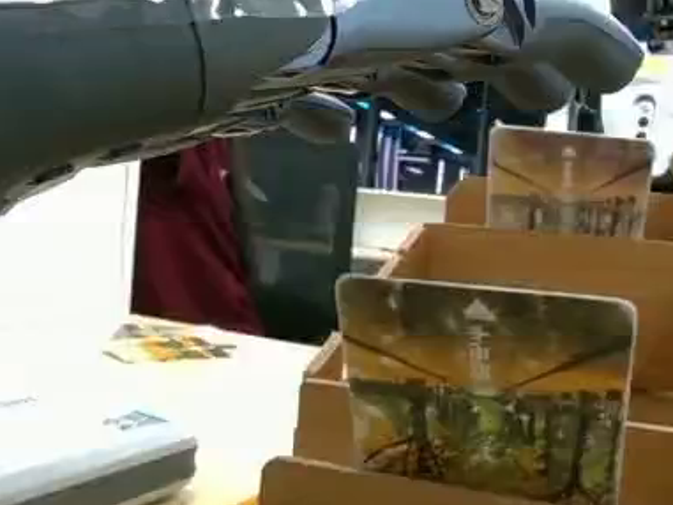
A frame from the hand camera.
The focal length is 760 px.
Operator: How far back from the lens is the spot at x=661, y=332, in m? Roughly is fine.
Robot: 0.24
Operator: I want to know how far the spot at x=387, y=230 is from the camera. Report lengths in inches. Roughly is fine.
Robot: 125
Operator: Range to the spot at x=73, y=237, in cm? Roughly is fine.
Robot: 66
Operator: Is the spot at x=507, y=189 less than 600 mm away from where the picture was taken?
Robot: yes
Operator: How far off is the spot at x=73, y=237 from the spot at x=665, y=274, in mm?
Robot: 536
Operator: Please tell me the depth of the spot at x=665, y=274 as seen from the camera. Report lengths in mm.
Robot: 235
